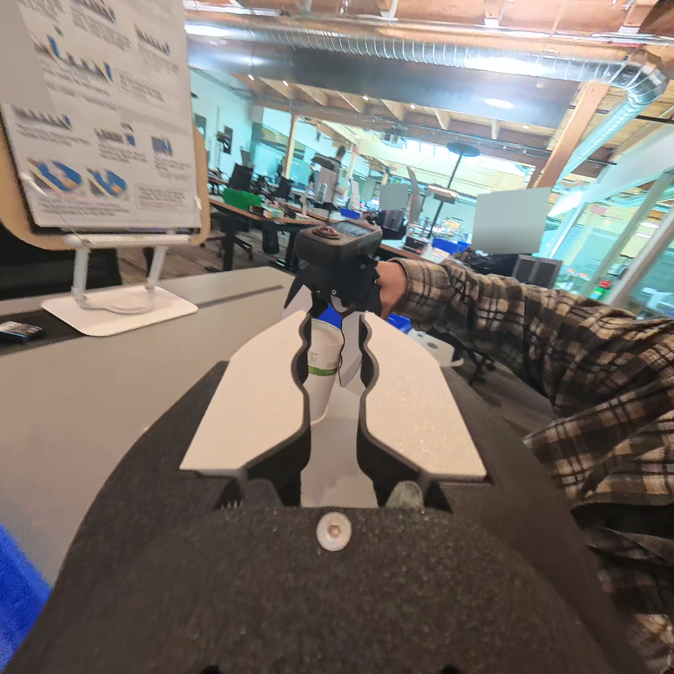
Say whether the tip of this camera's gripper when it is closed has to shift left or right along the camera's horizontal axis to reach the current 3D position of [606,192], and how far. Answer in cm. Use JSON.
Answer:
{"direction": "right", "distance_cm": 451.3}

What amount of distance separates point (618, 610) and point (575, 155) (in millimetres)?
6272

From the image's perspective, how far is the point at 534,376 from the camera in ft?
1.441

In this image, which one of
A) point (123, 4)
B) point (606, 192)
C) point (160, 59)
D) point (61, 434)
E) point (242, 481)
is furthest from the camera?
point (606, 192)

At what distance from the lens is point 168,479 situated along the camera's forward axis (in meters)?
0.060

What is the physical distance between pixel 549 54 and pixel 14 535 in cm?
443.4

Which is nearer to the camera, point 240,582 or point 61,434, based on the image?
point 240,582

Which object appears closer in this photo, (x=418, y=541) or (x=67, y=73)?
(x=418, y=541)

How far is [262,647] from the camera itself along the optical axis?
0.038 metres

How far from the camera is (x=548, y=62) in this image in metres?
2.751

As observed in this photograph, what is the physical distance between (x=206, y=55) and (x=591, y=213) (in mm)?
7201

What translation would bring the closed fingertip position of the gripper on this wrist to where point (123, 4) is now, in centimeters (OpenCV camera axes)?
(-31.3, -48.1, 27.3)

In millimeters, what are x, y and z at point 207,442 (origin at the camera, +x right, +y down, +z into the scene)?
(-31, 25, 68)

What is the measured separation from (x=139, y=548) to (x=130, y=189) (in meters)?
0.610

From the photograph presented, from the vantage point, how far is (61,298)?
1.828ft

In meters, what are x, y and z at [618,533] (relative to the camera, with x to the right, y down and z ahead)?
(0.260, 0.181, 0.261)

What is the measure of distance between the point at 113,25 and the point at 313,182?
12.373 ft

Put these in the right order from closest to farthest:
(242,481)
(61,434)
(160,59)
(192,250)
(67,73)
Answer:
(242,481)
(61,434)
(67,73)
(160,59)
(192,250)

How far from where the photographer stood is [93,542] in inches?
1.98

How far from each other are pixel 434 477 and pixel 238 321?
0.668 meters

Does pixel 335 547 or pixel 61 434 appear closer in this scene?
pixel 335 547

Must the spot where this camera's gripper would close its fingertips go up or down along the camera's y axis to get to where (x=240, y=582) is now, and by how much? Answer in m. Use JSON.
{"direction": "down", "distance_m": 0.047}

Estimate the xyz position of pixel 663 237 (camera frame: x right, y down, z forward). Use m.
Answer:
(3.449, -1.050, 2.982)

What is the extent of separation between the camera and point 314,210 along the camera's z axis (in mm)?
3710

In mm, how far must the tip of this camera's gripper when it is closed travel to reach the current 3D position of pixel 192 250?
3819

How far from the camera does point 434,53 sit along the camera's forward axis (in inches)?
122.98

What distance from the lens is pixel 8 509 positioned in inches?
10.03
